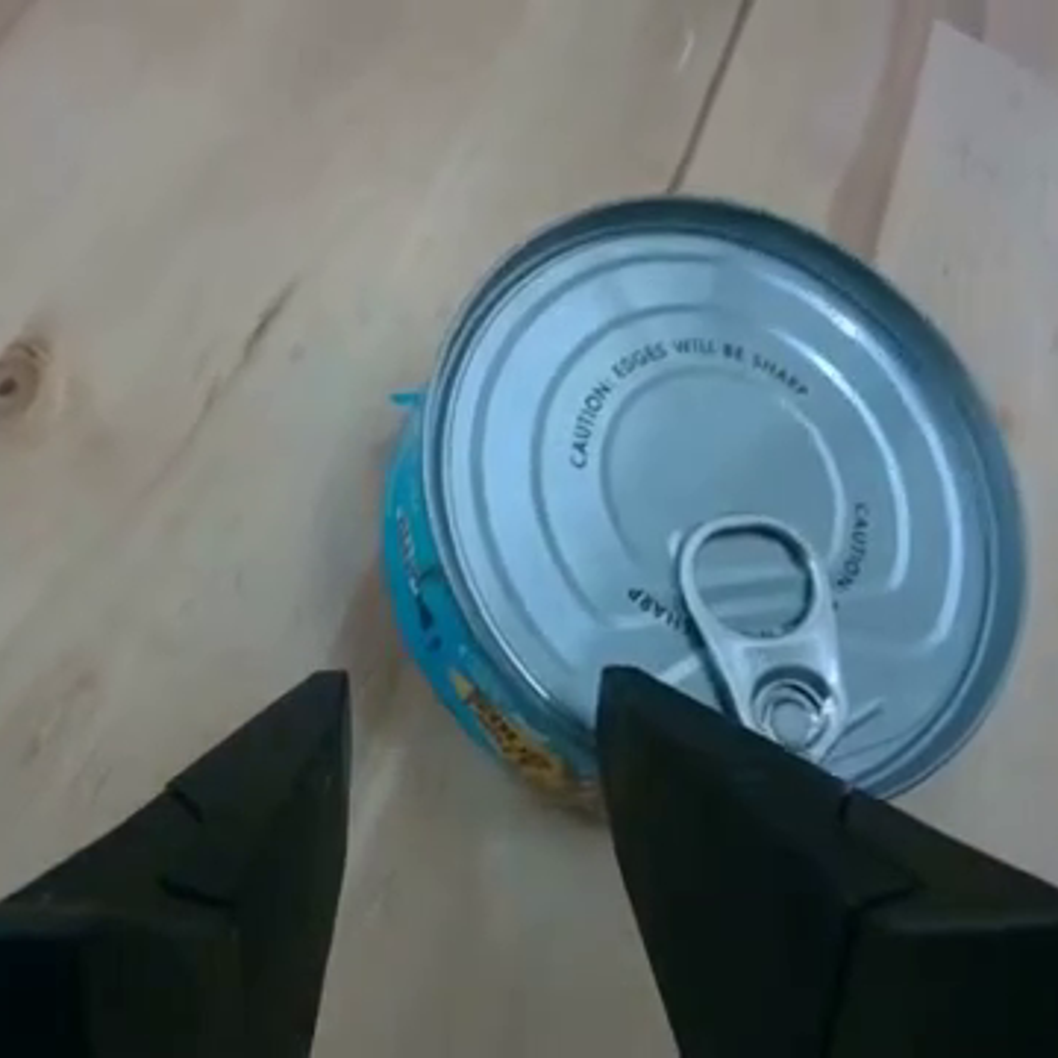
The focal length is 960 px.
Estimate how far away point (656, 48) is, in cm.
19.7
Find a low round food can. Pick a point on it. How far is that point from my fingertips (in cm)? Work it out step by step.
Where the fingertips would meet: at (481, 704), depth ≈ 11.0 cm
Low round food can: at (695, 383), depth ≈ 12.5 cm
Forward = object depth - fingertip depth = 12.5 - 11.0 = 1.5 cm
Right of the fingertips ≈ 3.0 cm
Down from the fingertips ≈ -3.9 cm
Straight-line distance = √(forward² + right² + down²) = √(1.5² + 3.0² + (-3.9)²) = 5.1 cm
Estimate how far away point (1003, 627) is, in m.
0.122
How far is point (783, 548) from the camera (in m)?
0.119
